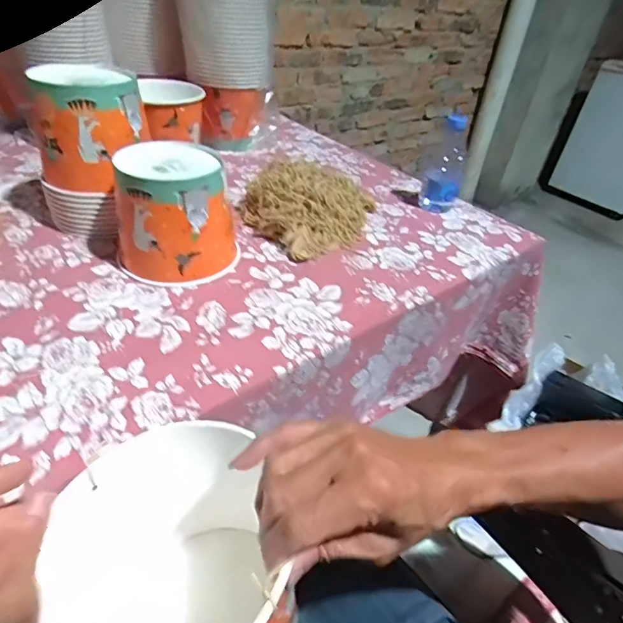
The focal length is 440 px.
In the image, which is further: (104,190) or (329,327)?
(104,190)

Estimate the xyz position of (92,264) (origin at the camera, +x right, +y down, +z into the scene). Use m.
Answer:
(-0.290, -0.062, 0.581)

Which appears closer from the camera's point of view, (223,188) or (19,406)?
(19,406)

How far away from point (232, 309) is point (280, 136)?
2.300 feet

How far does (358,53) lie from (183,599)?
1.804 metres

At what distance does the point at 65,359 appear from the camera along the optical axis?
446 mm

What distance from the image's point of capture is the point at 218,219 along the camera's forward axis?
0.555 metres

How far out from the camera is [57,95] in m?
0.535

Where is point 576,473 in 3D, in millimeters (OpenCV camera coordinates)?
(187, 115, 310)

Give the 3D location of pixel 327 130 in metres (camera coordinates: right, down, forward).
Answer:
(0.066, -0.735, 1.776)

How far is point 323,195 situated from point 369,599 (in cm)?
51.9

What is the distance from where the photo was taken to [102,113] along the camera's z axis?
0.555m

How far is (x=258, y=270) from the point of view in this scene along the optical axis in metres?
0.603

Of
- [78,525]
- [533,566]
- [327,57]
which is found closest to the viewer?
[78,525]

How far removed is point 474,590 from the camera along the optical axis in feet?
1.806

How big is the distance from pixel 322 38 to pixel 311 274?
134.4cm

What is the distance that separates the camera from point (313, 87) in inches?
65.18

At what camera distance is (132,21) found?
0.847 m

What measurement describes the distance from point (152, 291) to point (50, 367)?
15.0cm

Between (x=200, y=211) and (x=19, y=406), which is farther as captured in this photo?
(x=200, y=211)

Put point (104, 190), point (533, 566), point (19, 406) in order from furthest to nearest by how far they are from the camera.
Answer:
point (104, 190), point (533, 566), point (19, 406)

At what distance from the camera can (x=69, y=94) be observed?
1.754 feet

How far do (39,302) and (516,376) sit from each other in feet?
2.687
